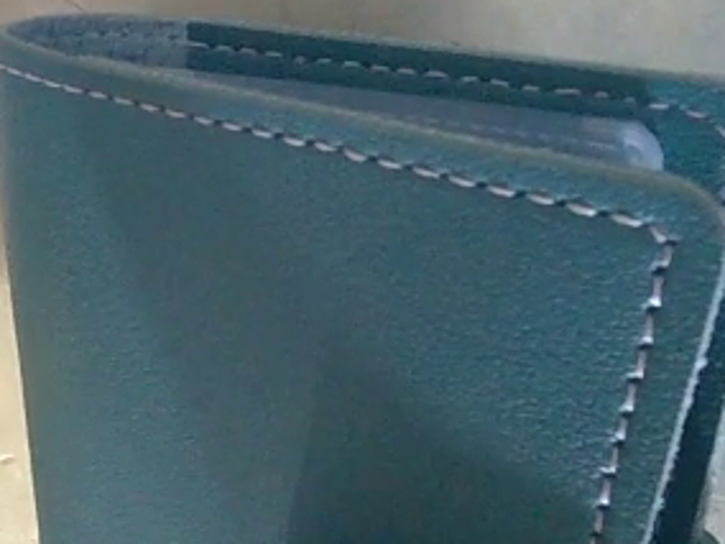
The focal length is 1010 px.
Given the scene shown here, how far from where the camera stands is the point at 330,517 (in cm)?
9.1

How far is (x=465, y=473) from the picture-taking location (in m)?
0.084

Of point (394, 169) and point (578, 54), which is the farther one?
point (578, 54)

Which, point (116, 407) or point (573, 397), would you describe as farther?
point (116, 407)

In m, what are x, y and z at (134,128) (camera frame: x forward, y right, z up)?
(0.089, -0.021, 0.013)

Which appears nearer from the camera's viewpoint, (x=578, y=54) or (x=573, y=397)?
(x=573, y=397)

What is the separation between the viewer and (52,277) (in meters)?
0.099

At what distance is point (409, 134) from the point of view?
7.7cm

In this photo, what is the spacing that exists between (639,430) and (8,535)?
0.137 m

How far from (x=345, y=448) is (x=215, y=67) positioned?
43 mm

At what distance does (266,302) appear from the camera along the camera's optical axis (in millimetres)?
88

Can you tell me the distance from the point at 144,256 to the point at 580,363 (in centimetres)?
4.1

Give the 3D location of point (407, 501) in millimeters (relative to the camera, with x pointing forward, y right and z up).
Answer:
(87, 4, -20)

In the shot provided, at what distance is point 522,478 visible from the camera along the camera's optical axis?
8.3 centimetres

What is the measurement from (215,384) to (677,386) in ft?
0.133

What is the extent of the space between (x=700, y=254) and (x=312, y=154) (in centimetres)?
3.0

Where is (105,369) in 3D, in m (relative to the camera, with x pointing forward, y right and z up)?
(0.100, -0.026, -0.010)

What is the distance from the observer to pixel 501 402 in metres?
0.081

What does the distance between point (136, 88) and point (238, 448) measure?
3.5cm

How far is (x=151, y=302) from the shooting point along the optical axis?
9.4 centimetres

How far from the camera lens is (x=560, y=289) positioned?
0.076 meters
